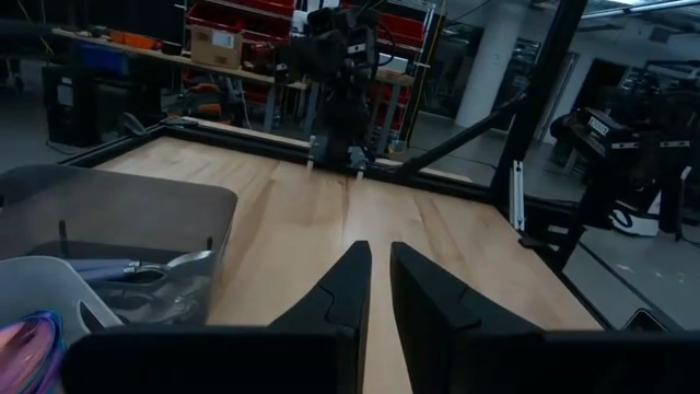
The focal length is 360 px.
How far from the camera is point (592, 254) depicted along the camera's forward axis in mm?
2706

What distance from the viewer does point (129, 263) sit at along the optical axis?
342 mm

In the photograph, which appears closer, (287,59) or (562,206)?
(287,59)

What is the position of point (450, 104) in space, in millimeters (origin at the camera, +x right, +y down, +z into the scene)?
(1339, -1318, 4851)

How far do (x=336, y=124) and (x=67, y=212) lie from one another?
476mm

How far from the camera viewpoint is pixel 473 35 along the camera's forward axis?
4.58 metres

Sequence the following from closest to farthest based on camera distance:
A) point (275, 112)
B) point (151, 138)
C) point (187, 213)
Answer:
point (187, 213)
point (151, 138)
point (275, 112)

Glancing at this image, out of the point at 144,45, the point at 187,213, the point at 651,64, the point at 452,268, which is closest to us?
the point at 187,213

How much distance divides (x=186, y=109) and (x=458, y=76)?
3.48 meters

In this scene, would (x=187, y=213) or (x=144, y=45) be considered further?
(x=144, y=45)

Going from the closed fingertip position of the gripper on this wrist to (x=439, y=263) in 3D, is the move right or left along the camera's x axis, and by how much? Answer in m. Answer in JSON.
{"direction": "right", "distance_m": 0.112}

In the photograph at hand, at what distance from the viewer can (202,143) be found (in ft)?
2.39

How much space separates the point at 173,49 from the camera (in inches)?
108.10

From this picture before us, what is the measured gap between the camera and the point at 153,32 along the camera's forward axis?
10.733ft

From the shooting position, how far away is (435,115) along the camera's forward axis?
4912 millimetres

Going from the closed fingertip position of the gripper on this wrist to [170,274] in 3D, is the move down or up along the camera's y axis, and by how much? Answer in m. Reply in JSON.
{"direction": "down", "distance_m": 0.049}

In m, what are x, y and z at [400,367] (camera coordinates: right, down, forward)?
(0.043, 0.148, 0.314)

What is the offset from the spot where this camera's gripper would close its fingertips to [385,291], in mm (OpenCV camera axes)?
(28, 86, 301)

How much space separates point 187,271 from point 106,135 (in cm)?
285.2

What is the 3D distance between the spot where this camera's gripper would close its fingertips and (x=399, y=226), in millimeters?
480

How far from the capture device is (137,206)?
0.37 m

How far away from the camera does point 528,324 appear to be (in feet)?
0.20

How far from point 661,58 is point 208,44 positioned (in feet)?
17.61

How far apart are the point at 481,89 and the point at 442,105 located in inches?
21.67

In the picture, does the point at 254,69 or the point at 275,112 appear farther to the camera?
the point at 275,112

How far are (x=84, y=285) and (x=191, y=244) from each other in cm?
15.1

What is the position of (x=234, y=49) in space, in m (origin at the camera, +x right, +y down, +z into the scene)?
(-0.872, -1.115, 2.607)
